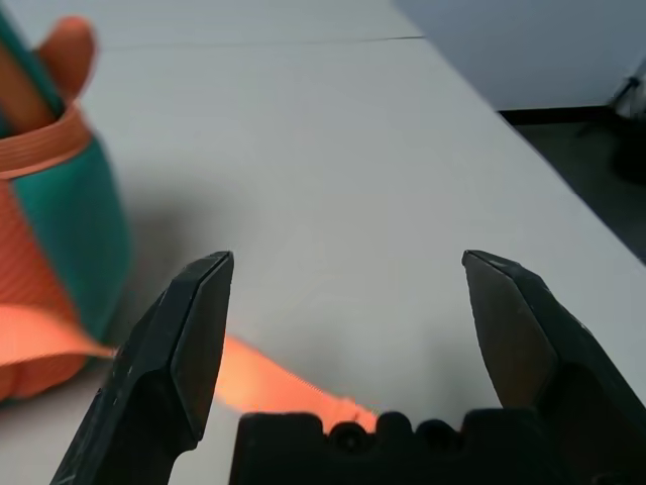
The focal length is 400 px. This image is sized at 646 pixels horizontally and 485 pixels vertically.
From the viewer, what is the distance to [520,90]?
1.60 m

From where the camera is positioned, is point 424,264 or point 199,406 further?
point 424,264

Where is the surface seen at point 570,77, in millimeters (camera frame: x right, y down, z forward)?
(1042, -681, 1613)

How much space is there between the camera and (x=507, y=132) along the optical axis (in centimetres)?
33.6

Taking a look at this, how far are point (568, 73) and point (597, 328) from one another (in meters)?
1.80

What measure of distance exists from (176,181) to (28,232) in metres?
0.16

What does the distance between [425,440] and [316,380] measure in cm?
12.4

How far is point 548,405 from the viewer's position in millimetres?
78

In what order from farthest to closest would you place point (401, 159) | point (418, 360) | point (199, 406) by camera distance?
point (401, 159) > point (418, 360) > point (199, 406)

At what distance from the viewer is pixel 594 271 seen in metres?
0.23

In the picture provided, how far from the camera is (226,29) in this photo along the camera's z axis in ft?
1.61

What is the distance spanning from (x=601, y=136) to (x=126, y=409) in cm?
222.3

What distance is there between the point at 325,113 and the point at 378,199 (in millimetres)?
121

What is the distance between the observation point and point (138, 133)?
31.7 cm

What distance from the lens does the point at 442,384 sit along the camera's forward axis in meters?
0.18

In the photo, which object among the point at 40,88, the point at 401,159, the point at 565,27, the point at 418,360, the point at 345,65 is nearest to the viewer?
the point at 40,88

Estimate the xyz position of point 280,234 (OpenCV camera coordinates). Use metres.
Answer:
(-0.023, -0.005, 0.244)

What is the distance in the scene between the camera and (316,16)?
0.53 m

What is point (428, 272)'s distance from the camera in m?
0.23

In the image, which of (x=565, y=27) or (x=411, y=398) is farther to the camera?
(x=565, y=27)

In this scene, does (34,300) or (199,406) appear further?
(34,300)

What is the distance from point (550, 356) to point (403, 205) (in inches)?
7.83

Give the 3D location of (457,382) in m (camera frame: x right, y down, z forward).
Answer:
(0.065, 0.064, 0.182)
